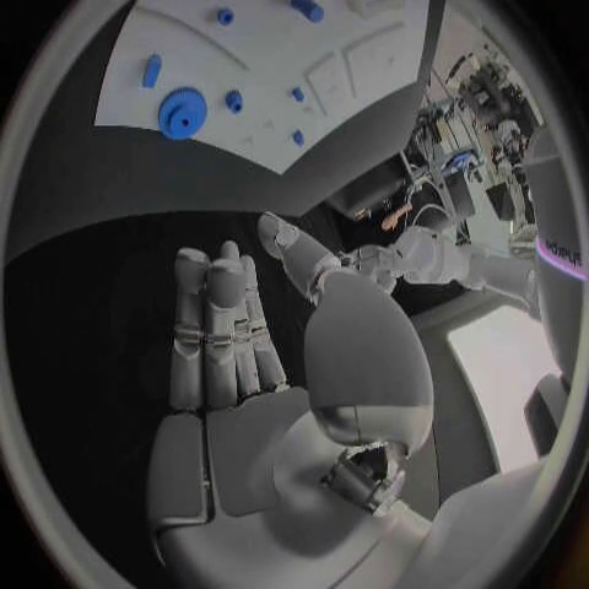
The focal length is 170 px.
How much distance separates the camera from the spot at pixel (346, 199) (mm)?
1407
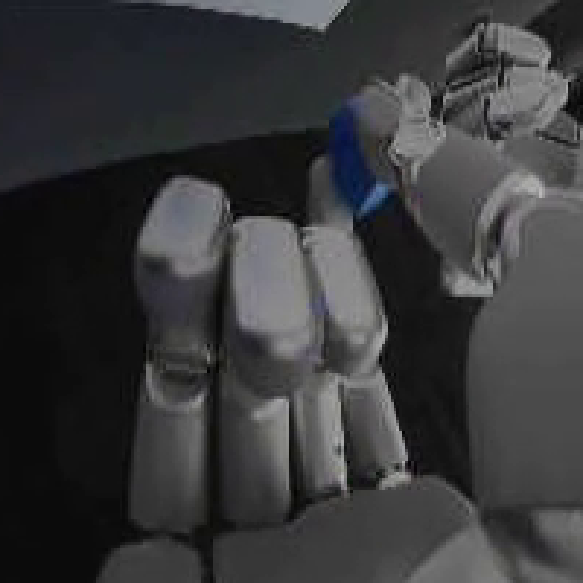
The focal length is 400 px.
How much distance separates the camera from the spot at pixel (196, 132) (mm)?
387
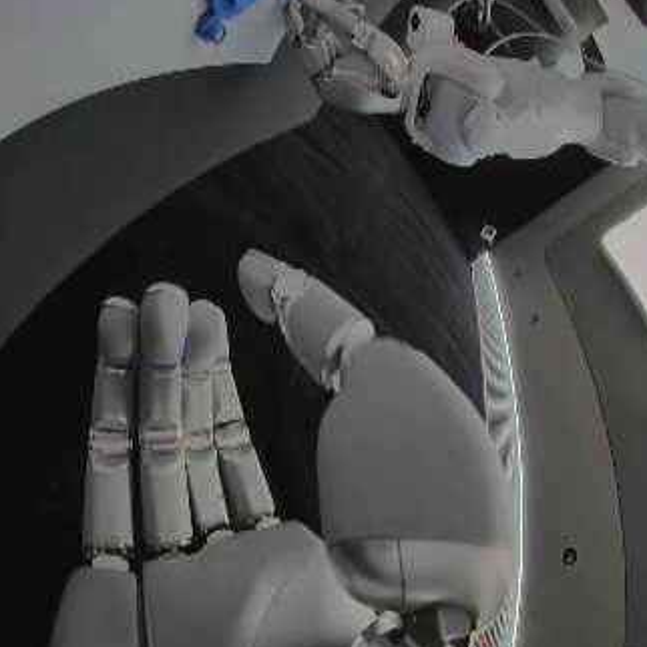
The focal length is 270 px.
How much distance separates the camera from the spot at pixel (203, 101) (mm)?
256
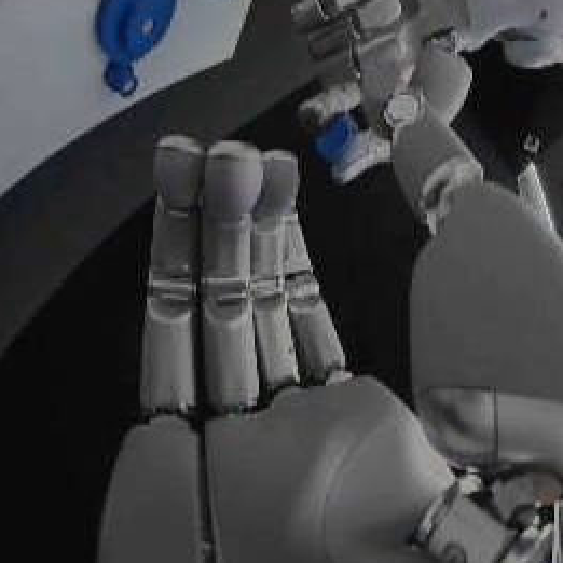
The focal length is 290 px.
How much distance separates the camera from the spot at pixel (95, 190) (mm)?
265
